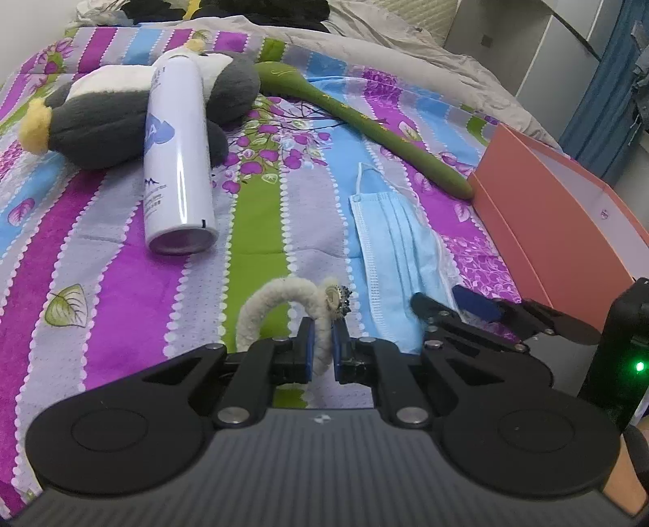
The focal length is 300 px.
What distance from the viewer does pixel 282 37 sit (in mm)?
533

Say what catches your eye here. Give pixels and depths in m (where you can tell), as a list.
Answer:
- green plush snake [365,126]: 0.439 m
- open orange box [568,211]: 0.226 m
- white spray can [177,162]: 0.215 m
- cream fuzzy hair tie [282,298]

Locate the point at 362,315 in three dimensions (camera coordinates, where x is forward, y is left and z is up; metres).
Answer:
(0.235, -0.031, -0.048)

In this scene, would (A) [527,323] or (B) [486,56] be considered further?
(B) [486,56]

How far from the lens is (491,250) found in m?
0.332

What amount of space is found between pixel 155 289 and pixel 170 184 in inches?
3.16

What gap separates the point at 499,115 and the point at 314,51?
560mm

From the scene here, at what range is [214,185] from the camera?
30.7 centimetres

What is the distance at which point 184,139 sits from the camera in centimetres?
22.5

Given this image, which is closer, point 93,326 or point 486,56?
point 93,326

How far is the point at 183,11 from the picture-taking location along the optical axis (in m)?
1.158

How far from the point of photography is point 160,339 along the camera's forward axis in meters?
0.176

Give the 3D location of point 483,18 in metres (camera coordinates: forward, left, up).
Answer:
(1.469, -1.174, 1.732)

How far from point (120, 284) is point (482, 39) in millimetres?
2552

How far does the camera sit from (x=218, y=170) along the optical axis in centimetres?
32.6

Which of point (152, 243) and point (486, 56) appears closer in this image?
point (152, 243)

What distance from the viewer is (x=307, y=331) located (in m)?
0.119

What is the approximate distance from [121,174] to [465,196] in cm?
44.4
